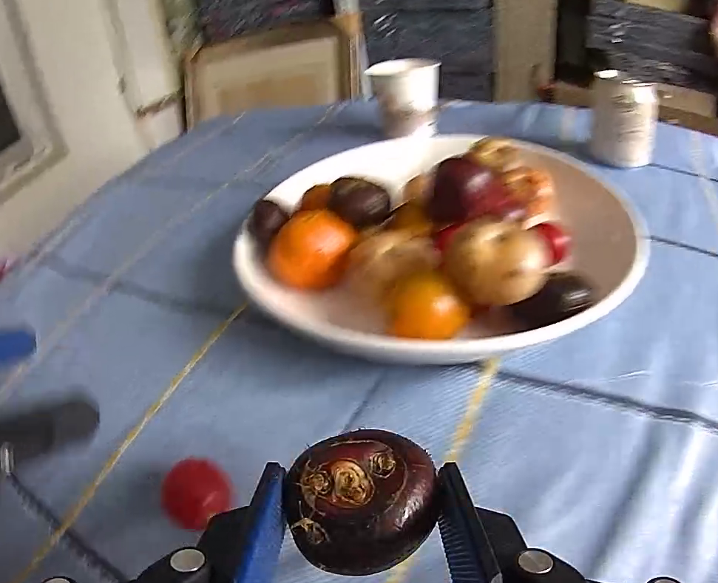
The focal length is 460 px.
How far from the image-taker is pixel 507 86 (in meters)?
1.190

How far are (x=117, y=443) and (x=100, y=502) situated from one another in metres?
0.037

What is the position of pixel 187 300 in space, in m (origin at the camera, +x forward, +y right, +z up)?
(0.305, -0.120, -0.004)

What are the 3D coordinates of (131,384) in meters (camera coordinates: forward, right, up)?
(0.247, -0.138, -0.052)

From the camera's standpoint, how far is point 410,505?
10.0 centimetres

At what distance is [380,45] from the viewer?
125.3cm

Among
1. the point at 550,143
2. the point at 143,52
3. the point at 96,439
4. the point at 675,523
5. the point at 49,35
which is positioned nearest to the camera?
the point at 675,523

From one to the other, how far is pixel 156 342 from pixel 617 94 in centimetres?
43.1

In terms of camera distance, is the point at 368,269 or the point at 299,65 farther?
the point at 299,65

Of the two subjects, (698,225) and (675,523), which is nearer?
(675,523)

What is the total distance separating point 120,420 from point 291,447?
0.109 metres

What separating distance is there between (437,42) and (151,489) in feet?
4.394

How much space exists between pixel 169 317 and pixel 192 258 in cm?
7.1

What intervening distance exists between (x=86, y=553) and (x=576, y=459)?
23.2cm

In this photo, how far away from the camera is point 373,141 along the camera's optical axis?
0.496 metres

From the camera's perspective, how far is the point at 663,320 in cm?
22.4

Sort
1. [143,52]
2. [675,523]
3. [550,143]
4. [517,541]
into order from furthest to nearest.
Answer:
[143,52]
[550,143]
[675,523]
[517,541]

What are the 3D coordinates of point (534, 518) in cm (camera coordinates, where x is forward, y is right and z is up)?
(15.3, 6.9, -8.7)

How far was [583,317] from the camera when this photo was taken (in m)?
0.184

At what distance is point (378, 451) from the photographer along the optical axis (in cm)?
11.0

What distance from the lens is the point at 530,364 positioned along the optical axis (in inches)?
8.44

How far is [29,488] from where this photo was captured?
0.636ft
